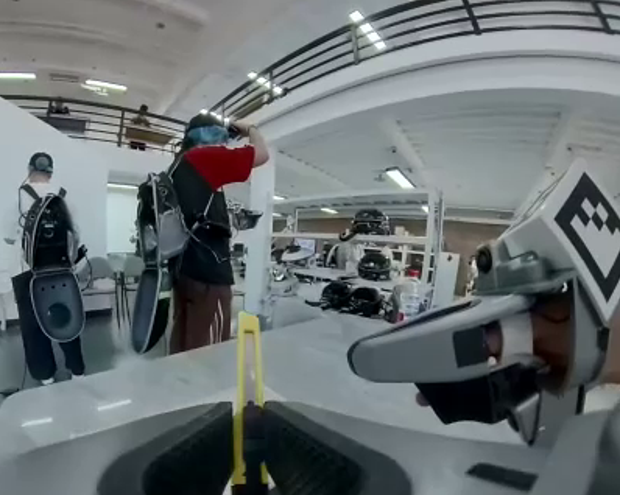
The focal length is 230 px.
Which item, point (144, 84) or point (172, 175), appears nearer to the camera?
point (172, 175)

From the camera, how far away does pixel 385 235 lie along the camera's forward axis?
90.97 inches

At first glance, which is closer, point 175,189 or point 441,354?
point 441,354

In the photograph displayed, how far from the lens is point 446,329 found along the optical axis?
11.0 cm

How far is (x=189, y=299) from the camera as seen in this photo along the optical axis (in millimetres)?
1026

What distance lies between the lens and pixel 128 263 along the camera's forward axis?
98.30 inches

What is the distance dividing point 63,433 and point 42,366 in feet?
5.320

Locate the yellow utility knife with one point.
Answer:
[246, 383]

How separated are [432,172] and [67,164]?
5605 mm

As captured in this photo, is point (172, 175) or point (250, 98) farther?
point (250, 98)

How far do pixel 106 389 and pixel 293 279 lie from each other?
2964 millimetres

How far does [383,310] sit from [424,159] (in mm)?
2856

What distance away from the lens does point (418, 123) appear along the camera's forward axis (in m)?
2.915

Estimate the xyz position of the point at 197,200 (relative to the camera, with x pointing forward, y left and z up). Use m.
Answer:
(1.009, 0.509, 0.237)

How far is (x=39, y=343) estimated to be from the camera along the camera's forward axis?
0.809 meters

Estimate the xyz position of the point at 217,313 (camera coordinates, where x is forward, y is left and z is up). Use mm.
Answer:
(1063, 452, -325)

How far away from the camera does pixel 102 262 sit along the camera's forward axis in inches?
83.33

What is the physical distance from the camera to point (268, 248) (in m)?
3.195
